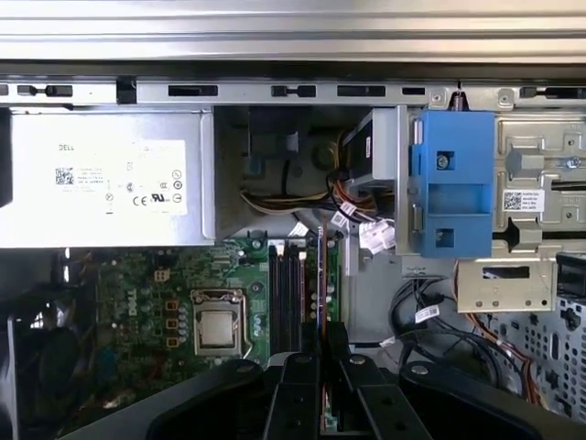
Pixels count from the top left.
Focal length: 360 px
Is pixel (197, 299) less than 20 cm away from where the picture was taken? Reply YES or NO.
NO
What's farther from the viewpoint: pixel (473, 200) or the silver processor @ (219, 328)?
the silver processor @ (219, 328)
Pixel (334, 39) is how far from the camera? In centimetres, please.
19.0 cm
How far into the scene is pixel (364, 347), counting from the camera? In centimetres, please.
36.0 cm
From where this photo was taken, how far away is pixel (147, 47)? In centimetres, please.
18.7 cm
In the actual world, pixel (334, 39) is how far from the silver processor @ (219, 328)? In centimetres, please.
27.5 cm
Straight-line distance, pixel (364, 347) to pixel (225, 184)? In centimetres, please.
22.1 cm
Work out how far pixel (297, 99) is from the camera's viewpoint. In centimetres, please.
19.9 cm
